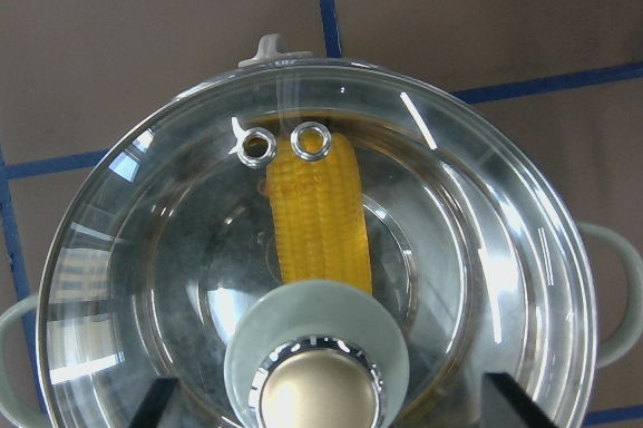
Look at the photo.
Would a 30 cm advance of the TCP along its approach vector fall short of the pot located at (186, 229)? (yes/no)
No.

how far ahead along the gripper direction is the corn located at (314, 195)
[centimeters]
10.3 cm.

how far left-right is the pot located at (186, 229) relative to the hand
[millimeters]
Left: 67 mm.

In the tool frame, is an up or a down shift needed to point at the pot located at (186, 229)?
Up.

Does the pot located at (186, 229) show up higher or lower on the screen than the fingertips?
Higher.

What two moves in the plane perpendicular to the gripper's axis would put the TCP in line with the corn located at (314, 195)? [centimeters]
Right: 0.1 cm / up: 5.1 cm.

